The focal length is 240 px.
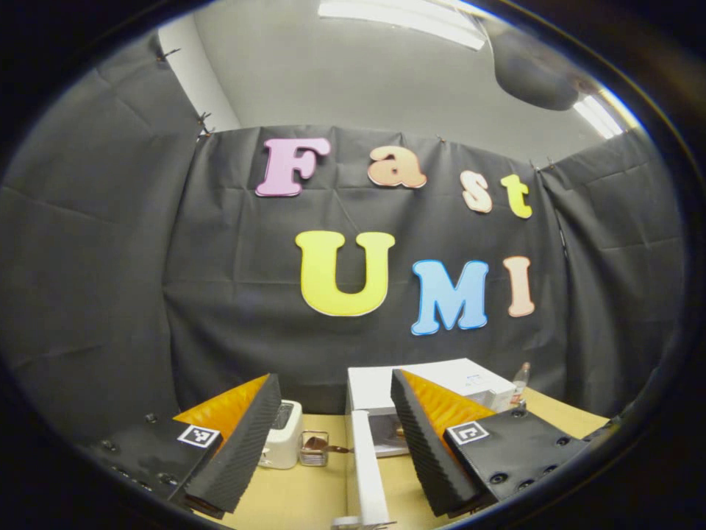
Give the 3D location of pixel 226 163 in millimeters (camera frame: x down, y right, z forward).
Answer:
(-519, -544, 840)

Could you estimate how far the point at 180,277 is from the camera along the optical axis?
0.69m

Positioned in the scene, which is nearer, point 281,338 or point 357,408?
point 357,408

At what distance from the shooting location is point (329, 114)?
201.0 centimetres

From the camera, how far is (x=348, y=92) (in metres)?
1.71

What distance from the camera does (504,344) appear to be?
0.86m

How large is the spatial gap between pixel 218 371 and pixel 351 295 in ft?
1.92

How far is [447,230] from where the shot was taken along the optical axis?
3.051ft

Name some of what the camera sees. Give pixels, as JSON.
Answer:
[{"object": "worktop", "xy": [302, 500]}]

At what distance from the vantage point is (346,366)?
0.75 metres

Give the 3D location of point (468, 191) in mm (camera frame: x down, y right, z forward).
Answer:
(-397, 564, 987)

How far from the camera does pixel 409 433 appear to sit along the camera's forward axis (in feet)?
0.29

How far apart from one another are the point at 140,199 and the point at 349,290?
840mm

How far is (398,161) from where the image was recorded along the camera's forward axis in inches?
37.98

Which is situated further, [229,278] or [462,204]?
[462,204]

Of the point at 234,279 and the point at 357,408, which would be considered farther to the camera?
the point at 234,279

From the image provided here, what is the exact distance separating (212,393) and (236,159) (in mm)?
1102

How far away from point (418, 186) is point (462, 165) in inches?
13.94
